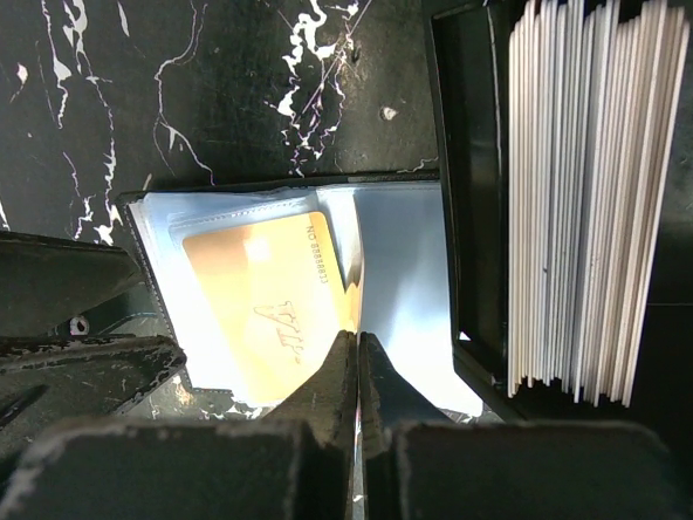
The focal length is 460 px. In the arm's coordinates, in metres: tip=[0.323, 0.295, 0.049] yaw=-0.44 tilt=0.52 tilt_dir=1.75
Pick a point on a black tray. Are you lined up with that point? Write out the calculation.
Black tray: pixel (684, 387)
Going straight down, the gripper lands at: (389, 297)
Gap right in the picture ≈ 0.091 m
Gap up in the picture ≈ 0.007 m, after correcting for the viewing angle (in raw pixels, the point is below the landing spot)
Picture right, in the arm's axes = (cos(yaw), sin(yaw)) = (cos(-0.44), sin(-0.44)) = (0.905, -0.426)
Picture up, in the arm's axes = (-sin(yaw), cos(yaw)) = (0.426, 0.905)
Move = gap right * picture right + gap up * picture up = 0.091 * (0.905, -0.426) + 0.007 * (0.426, 0.905) = (0.085, -0.032) m
New position = tip + move = (0.323, 0.295) + (0.085, -0.032) = (0.408, 0.263) m
Length of the move = sqrt(0.085^2 + (-0.032)^2) = 0.091 m
Lined up (within 0.02 m)? 0.091 >= 0.02, so no
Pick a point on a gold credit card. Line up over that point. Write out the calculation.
Gold credit card: pixel (268, 275)
Going straight down, the gripper lands at: (389, 297)
Gap right in the picture ≈ -0.044 m
Gap up in the picture ≈ 0.010 m
Picture right, in the arm's axes = (cos(yaw), sin(yaw)) = (cos(-0.44), sin(-0.44)) = (0.905, -0.426)
Picture up, in the arm's axes = (-sin(yaw), cos(yaw)) = (0.426, 0.905)
Move = gap right * picture right + gap up * picture up = -0.044 * (0.905, -0.426) + 0.010 * (0.426, 0.905) = (-0.036, 0.028) m
New position = tip + move = (0.323, 0.295) + (-0.036, 0.028) = (0.287, 0.323) m
Length of the move = sqrt((-0.036)^2 + 0.028^2) = 0.046 m
Lined up before the move (within 0.02 m)? 0.046 >= 0.02, so no
